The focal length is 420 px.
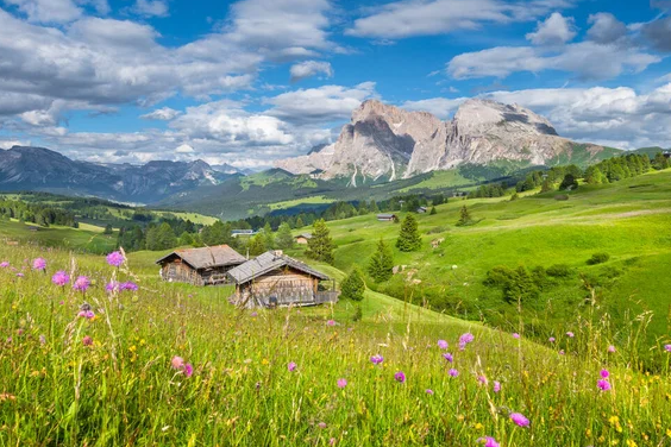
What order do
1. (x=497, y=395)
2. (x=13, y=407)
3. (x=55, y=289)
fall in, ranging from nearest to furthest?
(x=13, y=407) → (x=497, y=395) → (x=55, y=289)

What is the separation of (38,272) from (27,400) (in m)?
6.31

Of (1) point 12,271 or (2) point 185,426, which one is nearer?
(2) point 185,426

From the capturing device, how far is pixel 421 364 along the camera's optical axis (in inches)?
194

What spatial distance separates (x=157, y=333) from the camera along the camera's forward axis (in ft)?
14.3

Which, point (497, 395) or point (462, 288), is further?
point (462, 288)

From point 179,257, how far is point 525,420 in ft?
247

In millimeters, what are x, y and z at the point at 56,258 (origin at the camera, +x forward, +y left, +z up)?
(12607, 8230, -1042)

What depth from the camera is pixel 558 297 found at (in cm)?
5839

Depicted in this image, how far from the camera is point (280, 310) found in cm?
751

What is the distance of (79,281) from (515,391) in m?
3.96

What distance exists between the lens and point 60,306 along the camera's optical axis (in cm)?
448

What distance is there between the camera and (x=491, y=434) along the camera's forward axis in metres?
3.20

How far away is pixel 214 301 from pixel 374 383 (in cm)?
582

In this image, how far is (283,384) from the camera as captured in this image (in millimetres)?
3783

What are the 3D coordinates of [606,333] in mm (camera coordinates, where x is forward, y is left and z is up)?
(5484, -3520, -1434)

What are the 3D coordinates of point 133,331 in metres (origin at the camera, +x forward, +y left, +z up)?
(4.10, 1.93, -1.04)

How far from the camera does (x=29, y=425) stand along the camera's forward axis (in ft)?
6.98

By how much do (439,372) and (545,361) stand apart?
124cm

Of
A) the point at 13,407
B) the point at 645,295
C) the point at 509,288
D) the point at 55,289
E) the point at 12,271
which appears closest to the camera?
the point at 13,407

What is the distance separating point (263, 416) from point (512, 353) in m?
3.78

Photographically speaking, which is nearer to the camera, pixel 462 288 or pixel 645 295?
pixel 645 295

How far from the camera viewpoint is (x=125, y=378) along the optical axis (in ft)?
9.35
